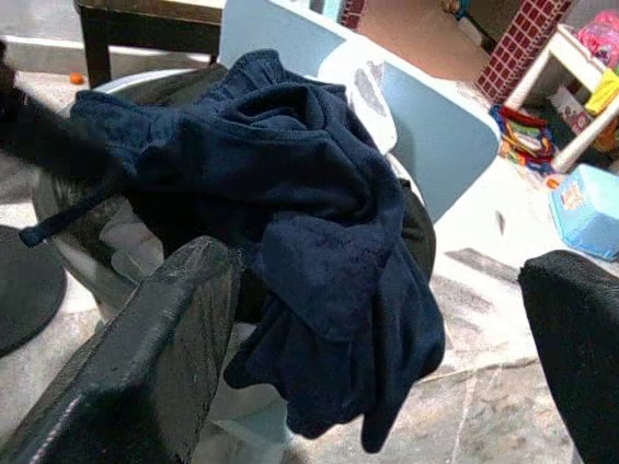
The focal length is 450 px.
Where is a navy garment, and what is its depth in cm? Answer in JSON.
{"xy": [286, 180], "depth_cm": 28.0}
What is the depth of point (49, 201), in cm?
33.1
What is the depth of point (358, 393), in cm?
26.5
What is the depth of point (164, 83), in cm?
42.5
